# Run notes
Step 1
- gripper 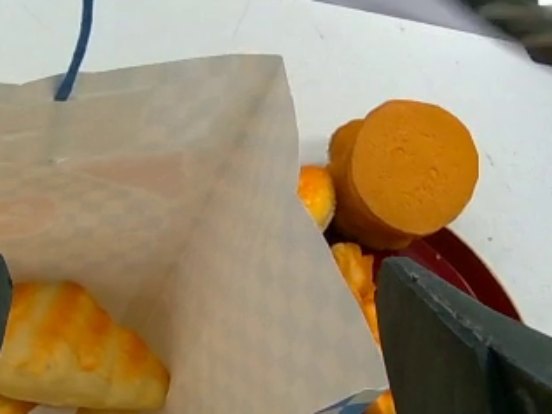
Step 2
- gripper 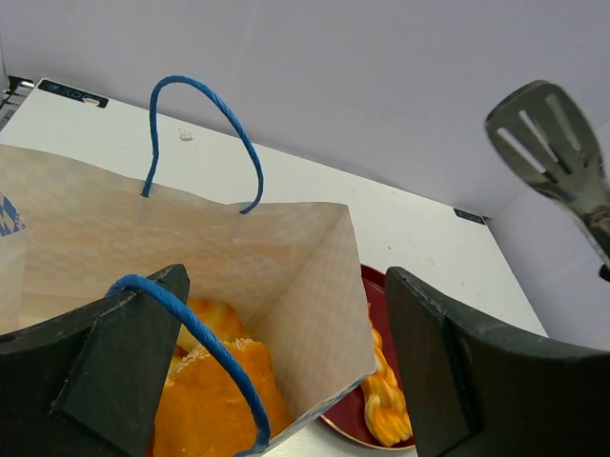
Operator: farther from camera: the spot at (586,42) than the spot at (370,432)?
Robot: yes
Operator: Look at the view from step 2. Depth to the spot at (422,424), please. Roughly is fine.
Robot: The depth is 11 centimeters.
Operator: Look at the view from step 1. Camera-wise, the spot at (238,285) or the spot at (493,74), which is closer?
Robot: The spot at (238,285), I think.
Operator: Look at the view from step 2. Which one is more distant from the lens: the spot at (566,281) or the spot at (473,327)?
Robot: The spot at (566,281), I'd say.
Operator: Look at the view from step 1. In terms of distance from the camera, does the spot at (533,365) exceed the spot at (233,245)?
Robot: no
